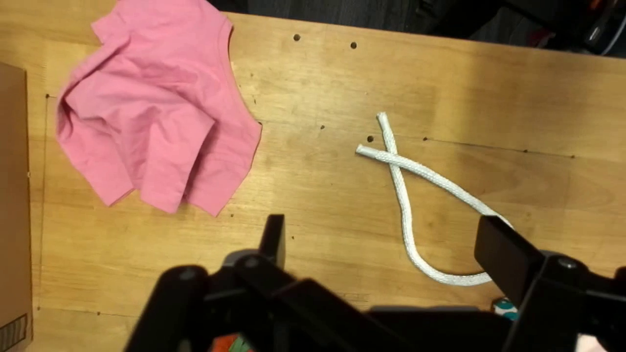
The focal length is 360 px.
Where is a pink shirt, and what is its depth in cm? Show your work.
Position in the image: (159, 130)
Endpoints: (59, 97), (247, 110)
Size in the image = sqrt((247 - 59)^2 + (110 - 97)^2) = 188 px
Real size: about 24.6 cm
Depth = focal length * real size / size in the image = 360 * 24.6 / 188 = 47.1 cm
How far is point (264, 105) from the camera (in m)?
0.510
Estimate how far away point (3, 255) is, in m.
0.470
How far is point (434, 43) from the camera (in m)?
0.502
